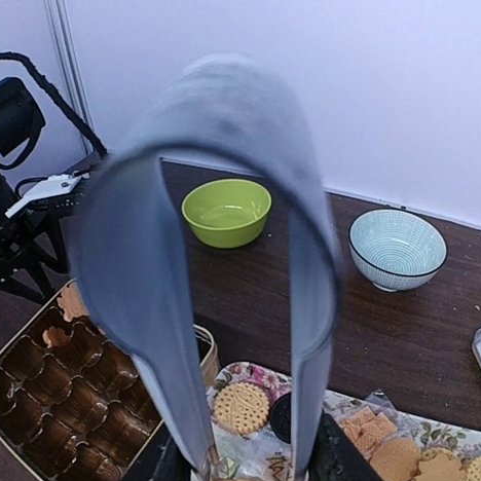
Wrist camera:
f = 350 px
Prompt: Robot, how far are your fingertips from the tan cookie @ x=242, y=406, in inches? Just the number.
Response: 7.8

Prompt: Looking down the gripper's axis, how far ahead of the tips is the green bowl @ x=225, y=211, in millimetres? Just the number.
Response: 399

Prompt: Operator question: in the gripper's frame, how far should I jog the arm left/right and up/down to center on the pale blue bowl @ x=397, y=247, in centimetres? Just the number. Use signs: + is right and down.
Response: [18.1, 7.3]

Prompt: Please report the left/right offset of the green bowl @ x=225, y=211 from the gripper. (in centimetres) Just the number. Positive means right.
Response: -2.8

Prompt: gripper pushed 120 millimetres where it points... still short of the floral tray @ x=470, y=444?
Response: no

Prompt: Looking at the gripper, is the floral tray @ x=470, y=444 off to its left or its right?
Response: right

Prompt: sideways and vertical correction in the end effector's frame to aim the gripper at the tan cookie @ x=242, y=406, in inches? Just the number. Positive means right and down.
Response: [-0.1, 5.8]

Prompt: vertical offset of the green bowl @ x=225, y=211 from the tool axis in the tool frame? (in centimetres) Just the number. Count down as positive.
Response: 6.5

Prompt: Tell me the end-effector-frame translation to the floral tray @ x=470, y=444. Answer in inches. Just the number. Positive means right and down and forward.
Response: [7.2, 5.8, 2.6]

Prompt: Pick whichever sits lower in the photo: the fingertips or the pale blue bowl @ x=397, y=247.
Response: the fingertips

